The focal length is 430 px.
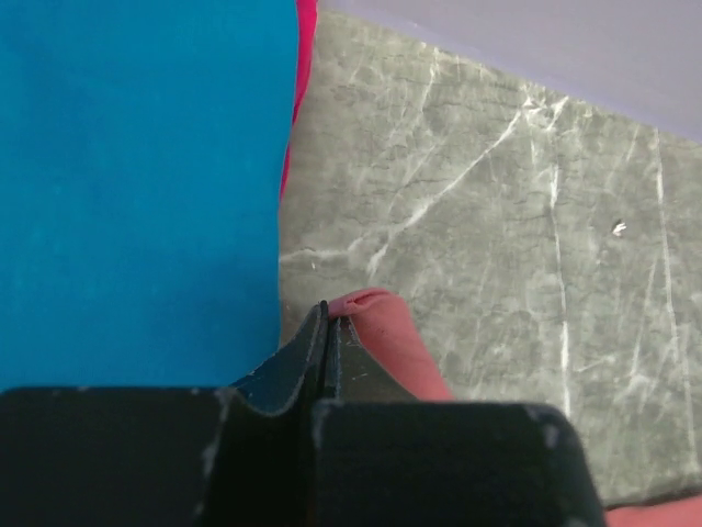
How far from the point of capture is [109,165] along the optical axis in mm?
134

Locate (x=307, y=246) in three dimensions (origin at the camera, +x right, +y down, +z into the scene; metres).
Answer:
(-0.024, -0.011, 0.247)

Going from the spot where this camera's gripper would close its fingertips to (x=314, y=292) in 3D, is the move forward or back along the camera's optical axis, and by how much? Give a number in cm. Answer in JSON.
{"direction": "forward", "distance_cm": 9.5}

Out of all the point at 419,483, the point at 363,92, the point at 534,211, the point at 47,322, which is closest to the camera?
the point at 419,483

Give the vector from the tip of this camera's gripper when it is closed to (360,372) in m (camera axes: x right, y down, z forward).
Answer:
(0.008, 0.004, -0.061)

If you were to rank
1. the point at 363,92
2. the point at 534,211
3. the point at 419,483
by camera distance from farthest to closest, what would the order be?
the point at 534,211
the point at 363,92
the point at 419,483

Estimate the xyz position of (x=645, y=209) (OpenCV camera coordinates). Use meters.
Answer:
(0.224, -0.043, 0.321)

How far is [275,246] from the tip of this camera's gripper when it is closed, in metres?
0.034

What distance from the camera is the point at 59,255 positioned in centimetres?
12.5

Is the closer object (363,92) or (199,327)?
(199,327)

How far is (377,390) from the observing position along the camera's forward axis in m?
0.079

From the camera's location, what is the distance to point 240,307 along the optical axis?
0.495ft

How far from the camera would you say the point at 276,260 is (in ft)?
0.520

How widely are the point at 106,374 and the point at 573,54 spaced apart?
1.058ft

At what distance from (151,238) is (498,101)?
0.254 metres

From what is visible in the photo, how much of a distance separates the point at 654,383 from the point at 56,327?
357 millimetres

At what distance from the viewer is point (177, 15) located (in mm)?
154

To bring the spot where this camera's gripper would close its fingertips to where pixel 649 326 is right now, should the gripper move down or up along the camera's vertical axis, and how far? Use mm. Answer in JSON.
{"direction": "down", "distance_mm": 26}

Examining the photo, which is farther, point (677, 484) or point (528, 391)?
point (677, 484)

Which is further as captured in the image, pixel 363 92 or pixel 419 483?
pixel 363 92

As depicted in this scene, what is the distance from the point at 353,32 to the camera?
0.894 ft

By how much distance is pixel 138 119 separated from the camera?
0.462 feet

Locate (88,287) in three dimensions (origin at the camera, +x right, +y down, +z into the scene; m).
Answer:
(-0.078, 0.006, 0.128)

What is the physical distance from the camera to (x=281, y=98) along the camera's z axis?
16.0cm

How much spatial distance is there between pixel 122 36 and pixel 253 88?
0.155 feet

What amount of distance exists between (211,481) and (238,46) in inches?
6.33

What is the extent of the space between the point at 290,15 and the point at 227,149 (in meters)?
0.061
